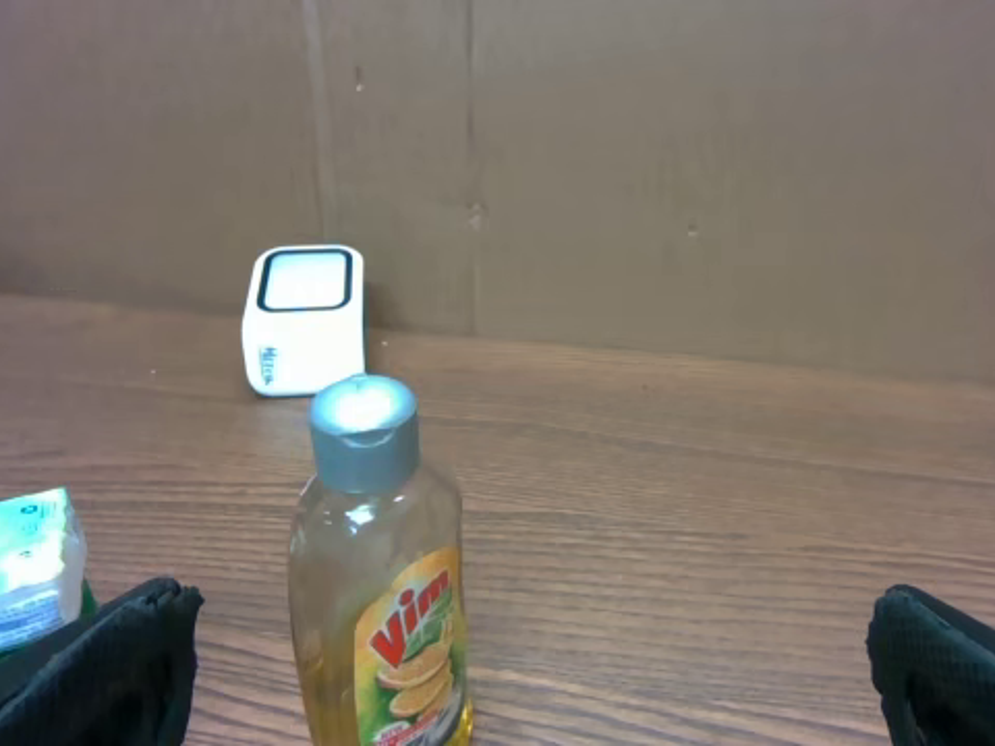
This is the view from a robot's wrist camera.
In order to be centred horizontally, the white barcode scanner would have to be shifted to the right.
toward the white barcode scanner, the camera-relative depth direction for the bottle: farther
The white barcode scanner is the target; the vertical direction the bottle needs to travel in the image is up.
